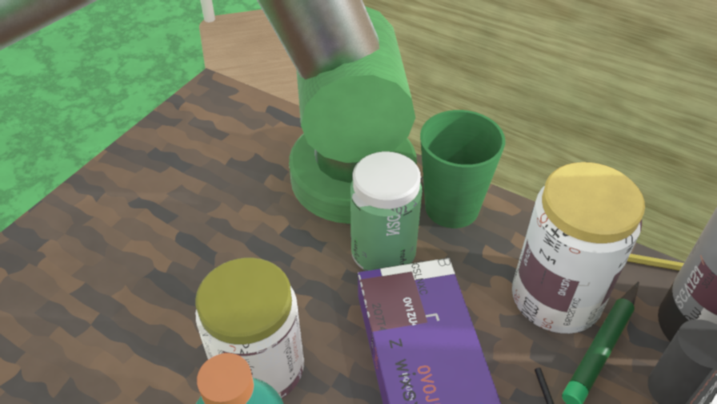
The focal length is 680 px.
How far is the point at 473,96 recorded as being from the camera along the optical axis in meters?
1.070

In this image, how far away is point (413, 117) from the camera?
612mm

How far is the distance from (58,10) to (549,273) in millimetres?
419

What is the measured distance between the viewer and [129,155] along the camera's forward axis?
76.8 centimetres

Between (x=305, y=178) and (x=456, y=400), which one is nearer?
(x=456, y=400)

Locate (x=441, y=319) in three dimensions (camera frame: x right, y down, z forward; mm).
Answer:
(71, 100, 577)

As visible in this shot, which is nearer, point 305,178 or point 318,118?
point 318,118

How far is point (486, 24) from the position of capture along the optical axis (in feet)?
3.187

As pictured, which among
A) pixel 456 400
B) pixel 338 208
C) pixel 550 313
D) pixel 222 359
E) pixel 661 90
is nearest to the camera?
pixel 222 359

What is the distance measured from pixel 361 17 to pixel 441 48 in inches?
19.29

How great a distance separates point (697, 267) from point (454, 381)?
21.7cm

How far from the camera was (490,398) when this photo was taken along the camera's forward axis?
1.734 ft

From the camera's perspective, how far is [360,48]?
22.94 inches

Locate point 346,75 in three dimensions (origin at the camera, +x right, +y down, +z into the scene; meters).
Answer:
(-0.010, -0.106, 0.571)

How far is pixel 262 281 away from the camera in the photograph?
513 mm

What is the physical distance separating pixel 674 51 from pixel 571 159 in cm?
24.1

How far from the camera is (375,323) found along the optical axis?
0.575 metres
